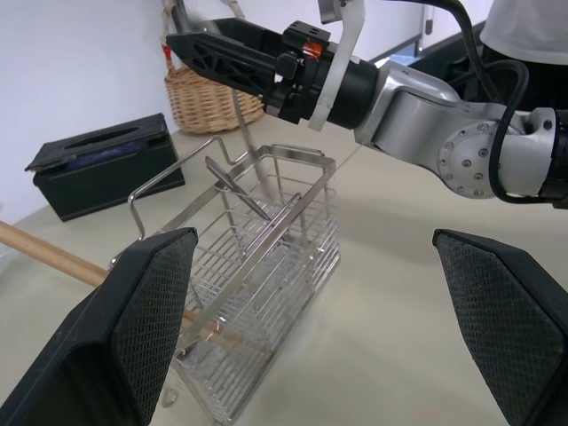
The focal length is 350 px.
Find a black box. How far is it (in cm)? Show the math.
Position in the image: (97, 173)
Opposite edges: (38, 188), (173, 144)
Apparent size = √((173 − 38)² + (188 − 144)²) = 142 px
Actual size ≈ 19.6 cm
Depth = focal length × actual size ÷ apparent size = 350 × 19.6 ÷ 142 = 48.3 cm
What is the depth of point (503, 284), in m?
0.071
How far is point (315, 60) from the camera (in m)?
0.220
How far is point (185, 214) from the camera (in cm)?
26.4
